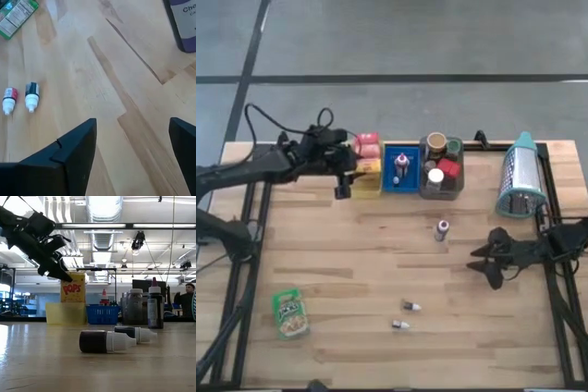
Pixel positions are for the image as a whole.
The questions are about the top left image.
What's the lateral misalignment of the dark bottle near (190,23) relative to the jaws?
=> 4.8 centimeters right
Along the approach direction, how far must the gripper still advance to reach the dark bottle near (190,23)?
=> about 6.2 centimeters
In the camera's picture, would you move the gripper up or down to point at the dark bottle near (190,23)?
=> up
